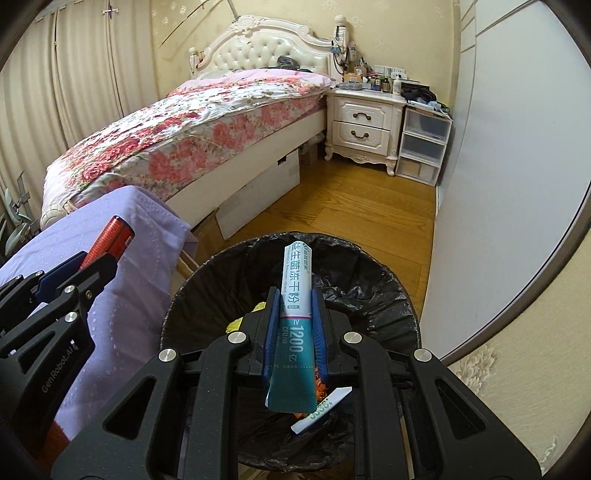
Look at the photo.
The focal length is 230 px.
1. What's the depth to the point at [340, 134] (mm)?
The depth is 1471 millimeters.
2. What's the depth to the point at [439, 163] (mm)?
The depth is 1272 millimeters.
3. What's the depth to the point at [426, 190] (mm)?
The depth is 1364 millimeters.
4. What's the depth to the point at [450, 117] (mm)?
The depth is 1161 millimeters.
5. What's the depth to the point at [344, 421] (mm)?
The depth is 177 millimeters.
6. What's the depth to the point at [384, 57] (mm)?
The depth is 1250 millimeters.
